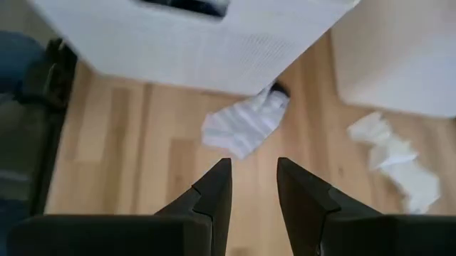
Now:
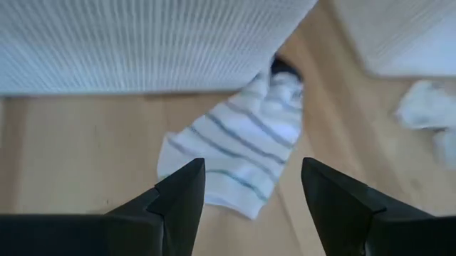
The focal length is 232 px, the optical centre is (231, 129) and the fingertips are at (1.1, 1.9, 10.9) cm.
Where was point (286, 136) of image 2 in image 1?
[269, 126]
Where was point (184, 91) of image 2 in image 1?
[220, 93]
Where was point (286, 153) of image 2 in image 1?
[266, 135]
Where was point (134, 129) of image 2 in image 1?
[194, 107]
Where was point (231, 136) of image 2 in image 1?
[240, 120]
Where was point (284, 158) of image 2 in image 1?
[265, 136]
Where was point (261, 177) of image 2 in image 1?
[249, 142]
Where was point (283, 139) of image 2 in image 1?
[267, 127]
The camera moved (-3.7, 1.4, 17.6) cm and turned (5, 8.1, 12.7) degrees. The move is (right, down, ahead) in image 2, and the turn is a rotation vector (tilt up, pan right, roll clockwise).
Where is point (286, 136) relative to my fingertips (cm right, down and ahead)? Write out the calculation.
Match in image 1: (269, 126)
Lens distortion: small
With the camera's turn undone = (269, 126) rotated by (-5, -8.1, -12.7) degrees = (237, 141)
Parallax in x = 237 - 286 = -49 px
Pixels from centre = 237 - 231 = 6 px
Depth = (focal length · move right - pixels from centre · move ahead) / parallax = (232 · (-3.7) - 6 · 17.6) / (-49) = (-858.4 - 105.6) / (-49) = -964 / (-49) = 19.7 cm
Right of the camera = (x - centre x) · depth / focal length = (286 - 231) · 19.7 / 232 = 4.7 cm
Down from the camera = (y - centre y) · depth / focal length = (136 - 129) · 19.7 / 232 = 0.6 cm
Offset = (right, down, depth) - fingertips = (4.7, 0.6, 19.7) - (1.1, 1.9, 10.9) = (3.6, -1.3, 8.8) cm
Is that point where the fingertips would close? no
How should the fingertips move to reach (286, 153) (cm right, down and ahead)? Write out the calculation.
Match in image 1: (266, 135)
Lens distortion: small
With the camera's turn undone = (266, 135) rotated by (-5, -8.1, -12.7) degrees = (236, 151)
Parallax in x = 236 - 286 = -50 px
Pixels from centre = 236 - 231 = 5 px
Depth = (focal length · move right - pixels from centre · move ahead) / parallax = (232 · (-3.7) - 5 · 17.6) / (-50) = (-858.4 - 88) / (-50) = -946.4 / (-50) = 18.9 cm
Right of the camera = (x - centre x) · depth / focal length = (286 - 231) · 18.9 / 232 = 4.5 cm
Down from the camera = (y - centre y) · depth / focal length = (153 - 129) · 18.9 / 232 = 2.0 cm
Offset = (right, down, depth) - fingertips = (4.5, 2.0, 18.9) - (1.1, 1.9, 10.9) = (3.4, 0.1, 8.0) cm
Is that point where the fingertips would close? no
